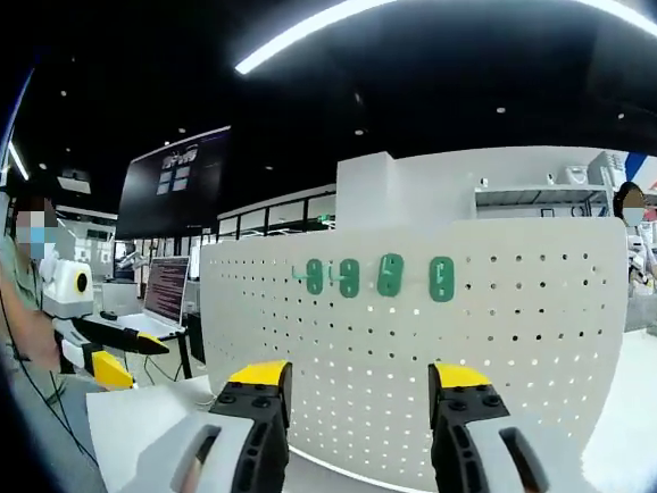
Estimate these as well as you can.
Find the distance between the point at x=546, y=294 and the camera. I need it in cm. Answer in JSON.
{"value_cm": 15.1}

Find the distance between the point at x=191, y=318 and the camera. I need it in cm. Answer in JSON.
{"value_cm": 246.1}

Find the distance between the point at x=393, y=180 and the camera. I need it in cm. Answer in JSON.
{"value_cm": 284.3}

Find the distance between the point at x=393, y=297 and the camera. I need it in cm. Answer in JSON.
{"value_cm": 24.0}

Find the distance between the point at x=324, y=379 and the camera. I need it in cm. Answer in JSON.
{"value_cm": 28.1}

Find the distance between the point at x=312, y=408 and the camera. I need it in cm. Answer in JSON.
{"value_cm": 29.0}

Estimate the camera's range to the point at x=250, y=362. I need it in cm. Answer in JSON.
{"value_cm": 36.9}

